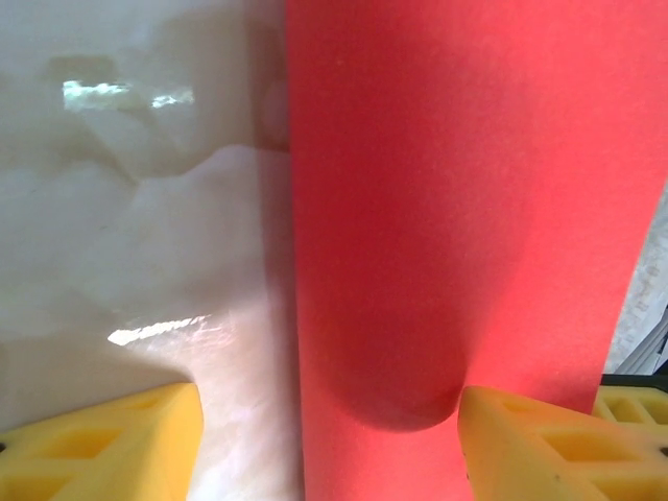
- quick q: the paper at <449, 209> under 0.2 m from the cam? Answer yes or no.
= Yes.
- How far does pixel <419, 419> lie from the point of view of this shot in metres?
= 0.098
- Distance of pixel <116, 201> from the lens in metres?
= 0.071
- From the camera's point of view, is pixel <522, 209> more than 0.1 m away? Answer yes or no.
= No.
